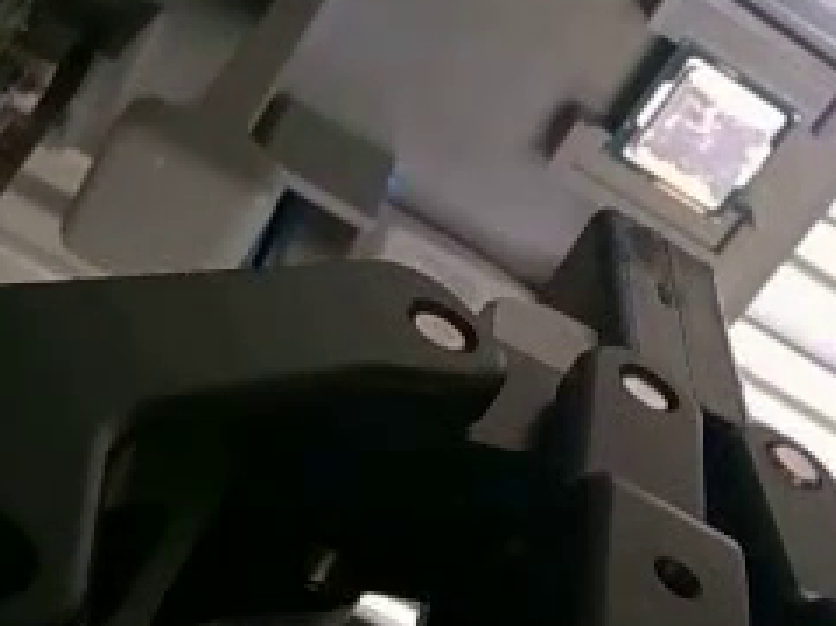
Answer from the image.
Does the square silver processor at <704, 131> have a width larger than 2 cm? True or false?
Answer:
True.
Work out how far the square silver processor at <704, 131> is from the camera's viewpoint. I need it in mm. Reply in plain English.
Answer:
The square silver processor at <704, 131> lies at roughly 353 mm from the camera.
